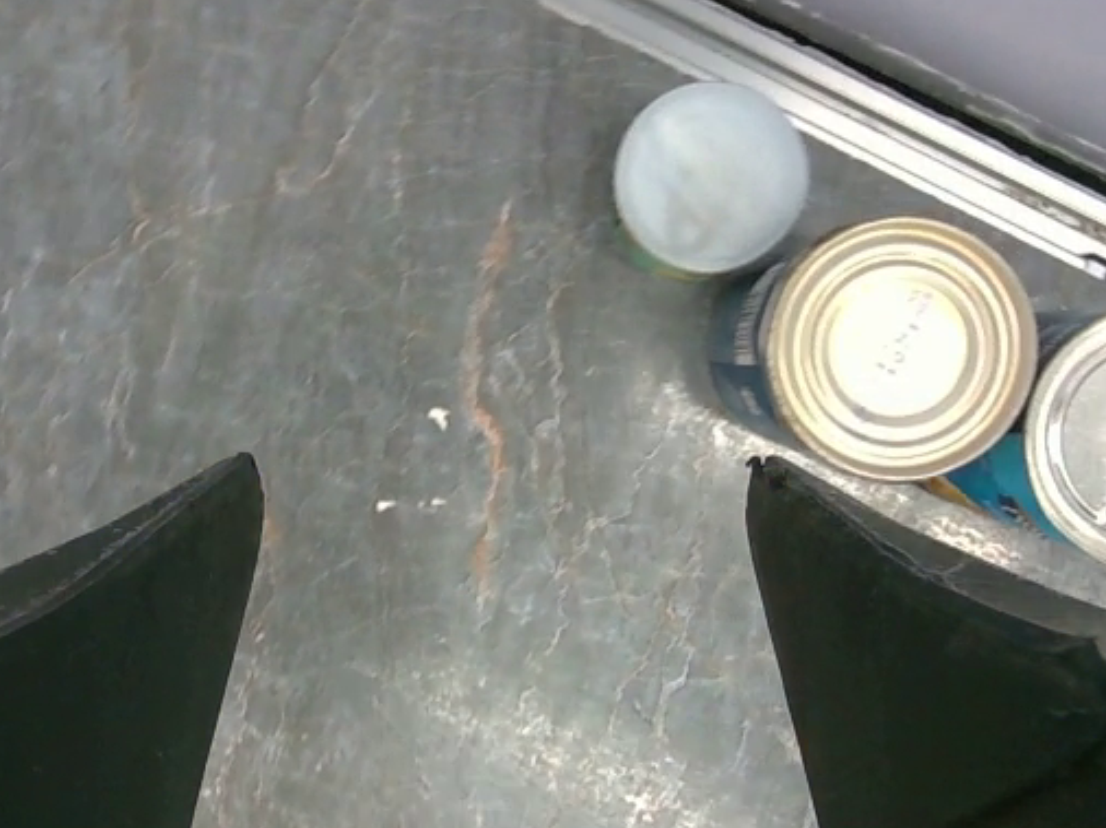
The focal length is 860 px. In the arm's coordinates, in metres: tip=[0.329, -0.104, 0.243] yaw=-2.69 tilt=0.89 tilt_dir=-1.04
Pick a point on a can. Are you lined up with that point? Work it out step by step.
Can: pixel (877, 350)
Where the gripper would land, going straight down: (550, 428)
Error right in the picture ≈ 0.105 m
Error up in the picture ≈ 0.030 m
Picture right, in the arm's axes = (cos(yaw), sin(yaw)) = (cos(-2.69), sin(-2.69)) = (-0.900, -0.436)
Picture up, in the arm's axes = (-sin(yaw), cos(yaw)) = (0.436, -0.900)
Move = error right × picture right + error up × picture up = 0.105 × (-0.900, -0.436) + 0.030 × (0.436, -0.900) = (-0.081, -0.073) m
Goal = tip + move = (0.329, -0.104) + (-0.081, -0.073) = (0.248, -0.177) m
Distance to move = √((-0.081)² + (-0.073)²) = 0.109 m
Lined up (within 0.02 m)? 0.109 ≥ 0.02, so no
